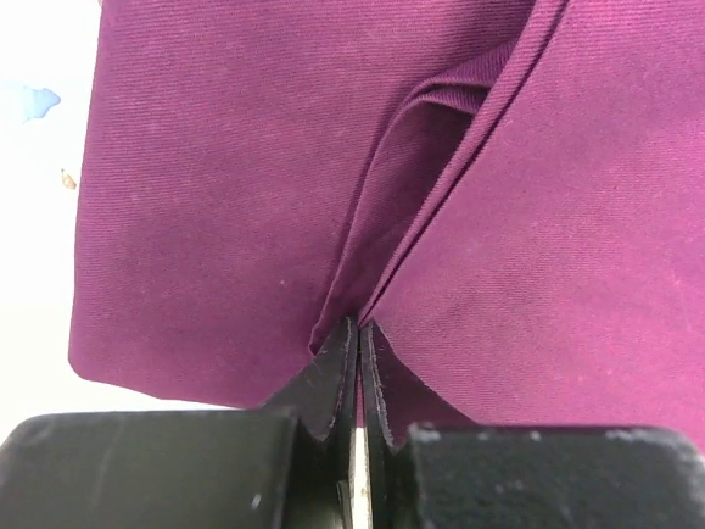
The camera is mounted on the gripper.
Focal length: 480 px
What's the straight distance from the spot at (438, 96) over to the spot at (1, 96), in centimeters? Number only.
10.8
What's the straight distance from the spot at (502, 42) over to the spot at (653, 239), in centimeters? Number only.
7.1
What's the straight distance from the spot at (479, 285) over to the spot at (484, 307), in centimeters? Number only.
0.8
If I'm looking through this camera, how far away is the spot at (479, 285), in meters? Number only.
0.137
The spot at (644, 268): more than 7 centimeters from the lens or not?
Yep
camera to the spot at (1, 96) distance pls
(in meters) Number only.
0.121
